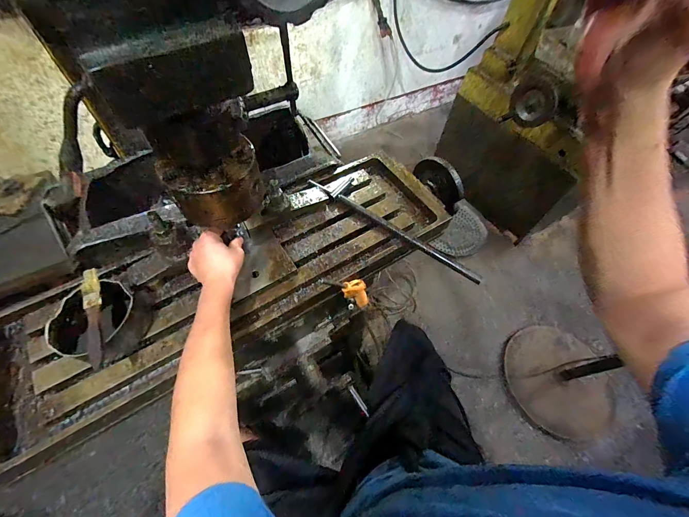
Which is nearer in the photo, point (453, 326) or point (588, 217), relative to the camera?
point (588, 217)

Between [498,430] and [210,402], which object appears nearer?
[210,402]

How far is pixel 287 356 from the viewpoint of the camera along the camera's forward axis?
2.047 feet

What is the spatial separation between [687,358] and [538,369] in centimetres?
129.8

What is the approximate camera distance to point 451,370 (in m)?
1.330

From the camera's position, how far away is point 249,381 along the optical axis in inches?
24.52

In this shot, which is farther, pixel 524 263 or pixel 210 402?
pixel 524 263

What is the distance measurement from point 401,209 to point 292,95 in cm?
35.4

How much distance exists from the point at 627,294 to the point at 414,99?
2.260 m

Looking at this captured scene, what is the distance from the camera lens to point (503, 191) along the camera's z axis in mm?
1737

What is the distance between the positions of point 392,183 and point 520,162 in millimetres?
1162

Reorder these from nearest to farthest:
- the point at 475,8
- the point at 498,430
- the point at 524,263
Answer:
the point at 498,430 → the point at 524,263 → the point at 475,8

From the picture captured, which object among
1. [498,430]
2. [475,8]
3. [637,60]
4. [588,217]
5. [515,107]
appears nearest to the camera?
[637,60]

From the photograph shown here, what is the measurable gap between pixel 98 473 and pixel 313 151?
1.359 metres

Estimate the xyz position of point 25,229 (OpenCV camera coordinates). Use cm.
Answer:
(-122.1, -11.2, 116.1)

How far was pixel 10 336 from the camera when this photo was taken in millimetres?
468

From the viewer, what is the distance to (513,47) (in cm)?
129.2

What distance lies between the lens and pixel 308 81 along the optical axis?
1.669m

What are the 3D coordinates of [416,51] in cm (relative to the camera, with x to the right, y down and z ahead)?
(44.1, -127.2, 187.3)

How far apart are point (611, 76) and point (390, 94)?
205.3cm

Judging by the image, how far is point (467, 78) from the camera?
1.528 metres

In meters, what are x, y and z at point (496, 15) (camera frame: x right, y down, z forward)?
(0.913, -1.456, 1.825)

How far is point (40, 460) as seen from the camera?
3.294 ft
